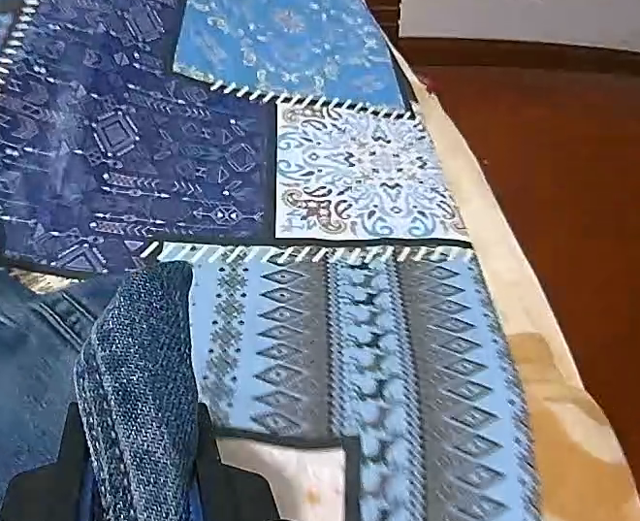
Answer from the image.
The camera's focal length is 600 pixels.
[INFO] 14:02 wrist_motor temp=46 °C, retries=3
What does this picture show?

A black gripper is holding a piece of blue denim over a surface covered with blue, white and grey patchwork-patterned fabric, with a reddish-brown floor to the right.

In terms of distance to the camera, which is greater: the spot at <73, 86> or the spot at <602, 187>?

Looks like the spot at <602, 187>.

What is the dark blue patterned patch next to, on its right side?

A white patch with ornate swirls

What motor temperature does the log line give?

46 °C

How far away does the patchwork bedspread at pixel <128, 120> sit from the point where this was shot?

Roughly 39.3 centimeters from the viewpoint.

